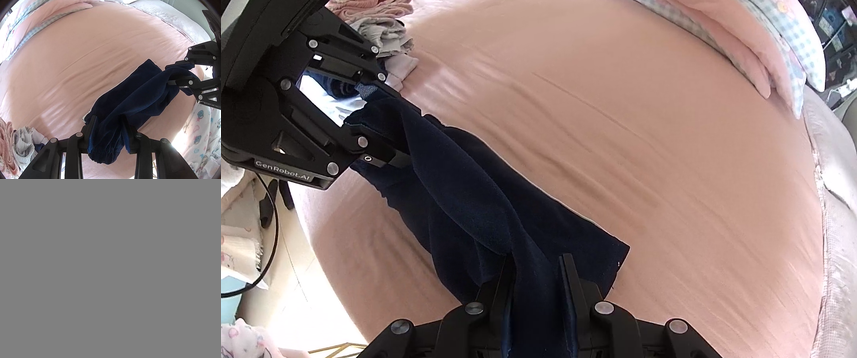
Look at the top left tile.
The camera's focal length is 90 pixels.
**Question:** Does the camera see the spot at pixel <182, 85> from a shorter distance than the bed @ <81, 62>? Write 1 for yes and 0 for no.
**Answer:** 1

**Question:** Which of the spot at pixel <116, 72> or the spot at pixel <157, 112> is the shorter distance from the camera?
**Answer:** spot at pixel <157, 112>

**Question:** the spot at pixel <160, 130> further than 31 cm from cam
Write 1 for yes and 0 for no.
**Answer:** 0

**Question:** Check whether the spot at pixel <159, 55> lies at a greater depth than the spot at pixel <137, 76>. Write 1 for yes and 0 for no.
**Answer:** 1

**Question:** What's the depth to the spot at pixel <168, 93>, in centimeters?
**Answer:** 17.0

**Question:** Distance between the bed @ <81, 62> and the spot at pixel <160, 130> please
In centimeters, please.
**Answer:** 28.6

